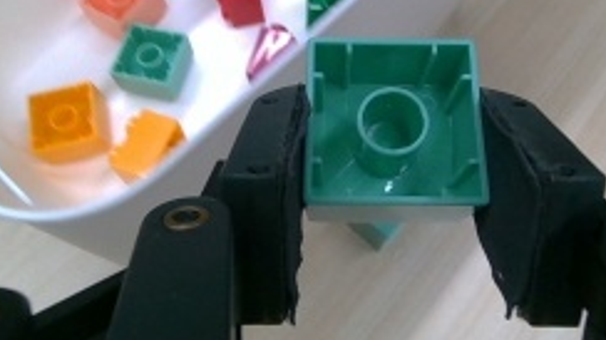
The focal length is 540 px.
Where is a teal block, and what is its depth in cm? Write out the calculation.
Position in the image: (152, 63)
Edges: (120, 55), (188, 70)
Apparent size = √((188 − 120)² + (70 − 55)²) = 70 px
Real size ≈ 3.6 cm
Distance = focal length × real size / apparent size = 540 × 3.6 / 70 = 27.8 cm
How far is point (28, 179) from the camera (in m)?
0.222
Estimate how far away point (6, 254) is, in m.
0.257
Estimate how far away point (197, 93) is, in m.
0.295
